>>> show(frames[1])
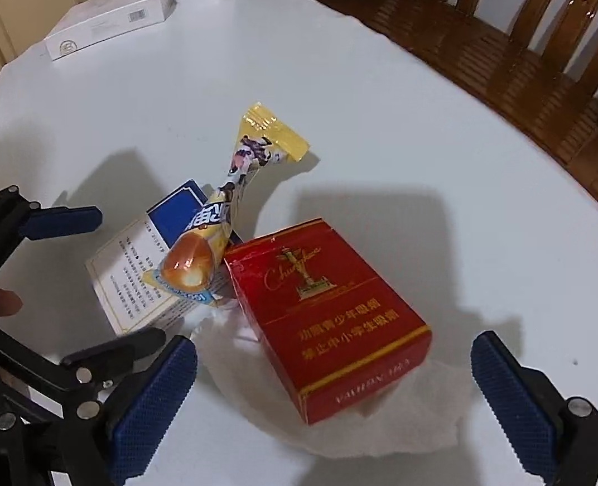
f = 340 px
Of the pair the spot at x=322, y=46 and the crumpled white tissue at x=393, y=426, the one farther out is the spot at x=322, y=46.
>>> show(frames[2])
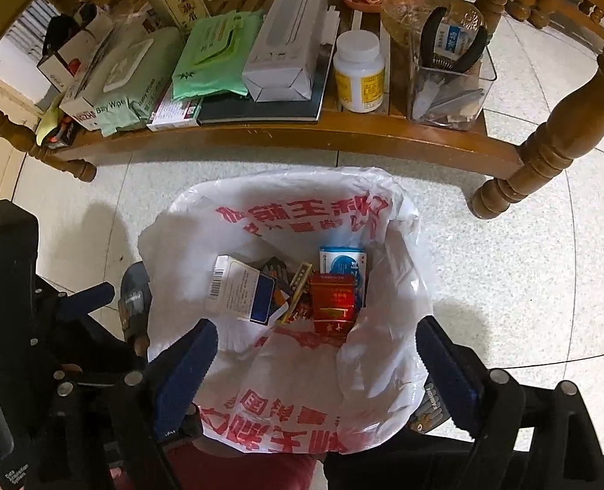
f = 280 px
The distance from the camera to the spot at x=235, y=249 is 31.4 cm.
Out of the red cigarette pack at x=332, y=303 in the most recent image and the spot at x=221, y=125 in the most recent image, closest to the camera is the spot at x=221, y=125 in the most recent image.
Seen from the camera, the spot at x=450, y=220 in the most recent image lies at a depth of 39.9 cm.
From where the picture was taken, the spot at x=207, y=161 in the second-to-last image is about 22.8 cm away.
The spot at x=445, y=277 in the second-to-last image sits 17.8 cm from the camera.
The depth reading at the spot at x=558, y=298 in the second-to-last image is 16.5 cm.
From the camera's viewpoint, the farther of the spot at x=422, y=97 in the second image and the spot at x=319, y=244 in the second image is the spot at x=319, y=244 in the second image.
